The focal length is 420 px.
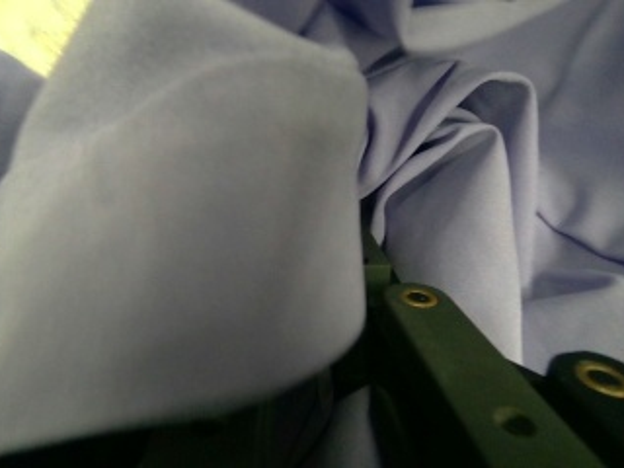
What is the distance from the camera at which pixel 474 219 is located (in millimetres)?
108

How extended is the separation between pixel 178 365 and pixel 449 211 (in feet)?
0.254

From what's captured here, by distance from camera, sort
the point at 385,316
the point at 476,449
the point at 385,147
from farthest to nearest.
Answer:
the point at 385,147 → the point at 385,316 → the point at 476,449

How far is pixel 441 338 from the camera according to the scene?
65 mm

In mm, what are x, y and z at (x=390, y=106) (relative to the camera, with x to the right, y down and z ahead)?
(18, -30, 102)

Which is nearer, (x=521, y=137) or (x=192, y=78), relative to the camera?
(x=192, y=78)

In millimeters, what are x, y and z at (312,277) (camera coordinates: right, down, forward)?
(0, 8, 79)

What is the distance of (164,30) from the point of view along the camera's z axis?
0.263 feet

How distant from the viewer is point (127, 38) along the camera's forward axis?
0.080 m

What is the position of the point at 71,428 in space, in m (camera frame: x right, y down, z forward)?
(-0.030, 0.024, 0.050)

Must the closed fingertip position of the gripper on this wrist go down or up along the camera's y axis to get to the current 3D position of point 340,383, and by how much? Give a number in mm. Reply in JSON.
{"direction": "down", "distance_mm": 21}

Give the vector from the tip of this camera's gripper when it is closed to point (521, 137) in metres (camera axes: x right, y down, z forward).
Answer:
(0.057, -0.033, 0.007)

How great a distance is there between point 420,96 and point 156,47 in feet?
0.200

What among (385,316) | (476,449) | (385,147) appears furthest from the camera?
(385,147)

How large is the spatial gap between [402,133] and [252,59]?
0.041 metres

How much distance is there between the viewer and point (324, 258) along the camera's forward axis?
3.17 inches

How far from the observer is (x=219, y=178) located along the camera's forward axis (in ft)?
0.249

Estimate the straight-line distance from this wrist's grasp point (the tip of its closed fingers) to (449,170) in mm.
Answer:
42

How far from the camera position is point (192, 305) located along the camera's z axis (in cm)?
6.5

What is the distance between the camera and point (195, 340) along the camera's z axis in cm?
6.3

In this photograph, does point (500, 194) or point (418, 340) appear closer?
point (418, 340)

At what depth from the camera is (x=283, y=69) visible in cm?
8.4

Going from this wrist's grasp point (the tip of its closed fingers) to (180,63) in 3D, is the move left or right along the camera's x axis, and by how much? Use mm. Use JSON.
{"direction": "left", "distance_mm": 26}

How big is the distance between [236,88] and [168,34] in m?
0.018

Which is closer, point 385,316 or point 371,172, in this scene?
point 385,316

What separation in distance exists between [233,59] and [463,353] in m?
0.066
